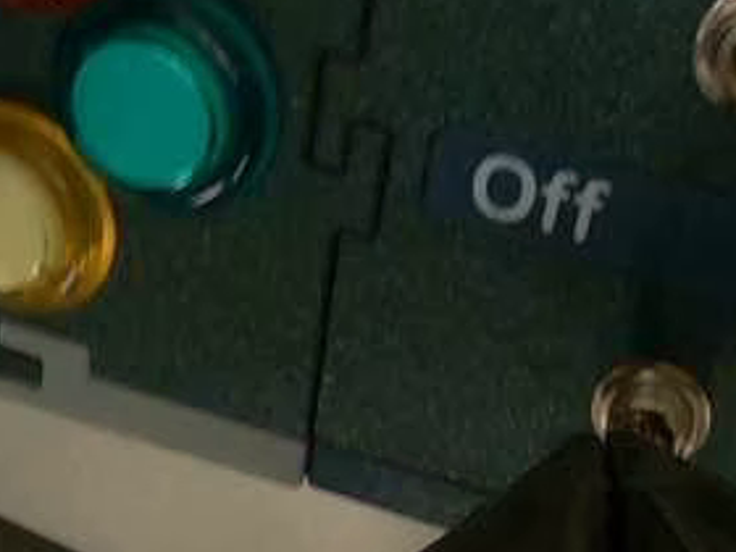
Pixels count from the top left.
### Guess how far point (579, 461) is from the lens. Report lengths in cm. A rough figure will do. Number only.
12

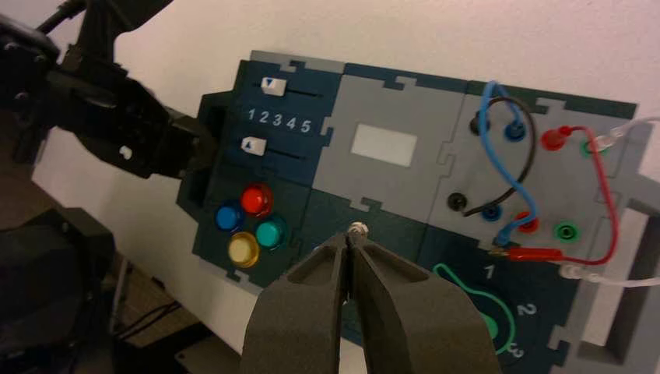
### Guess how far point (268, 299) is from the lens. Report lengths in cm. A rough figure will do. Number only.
8

